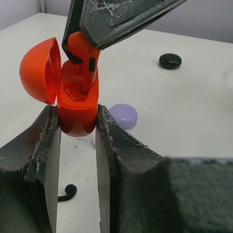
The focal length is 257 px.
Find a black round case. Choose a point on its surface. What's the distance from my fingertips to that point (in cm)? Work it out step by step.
Where the fingertips would meet: pixel (78, 111), depth ≈ 14.9 cm
Black round case: pixel (170, 61), depth ≈ 56.5 cm
Ahead = object depth − fingertip depth = 56.5 − 14.9 = 41.6 cm
Right of the fingertips ≈ 20.2 cm
Down from the fingertips ≈ -6.0 cm
Total distance = √(ahead² + right² + down²) = √(41.6² + 20.2² + (-6.0)²) = 46.6 cm
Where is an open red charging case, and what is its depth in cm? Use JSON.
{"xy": [77, 108], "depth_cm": 11.9}
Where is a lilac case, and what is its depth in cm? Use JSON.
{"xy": [123, 115], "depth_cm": 41.6}
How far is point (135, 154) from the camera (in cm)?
7.9
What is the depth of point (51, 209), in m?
0.093
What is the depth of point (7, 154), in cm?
7.8
